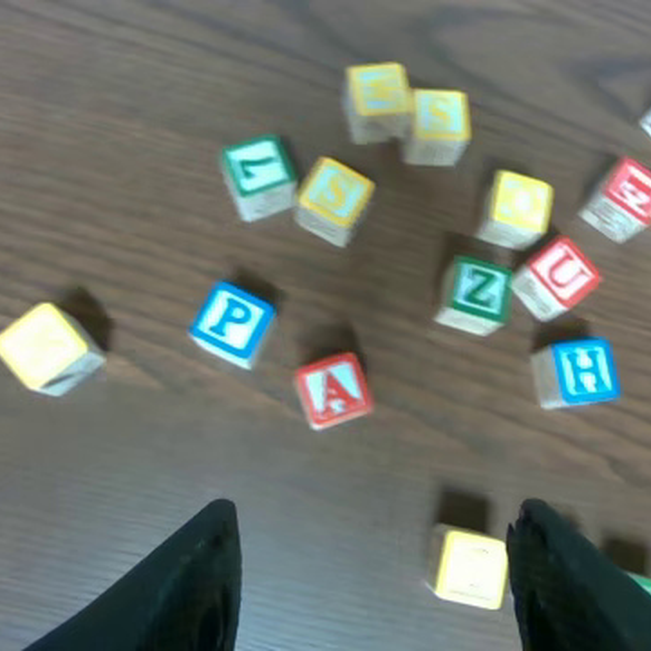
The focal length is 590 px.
Operator: 3.1 in: is the block @ column 44, row 346 wider than that?
1) Yes
2) No
Robot: 2
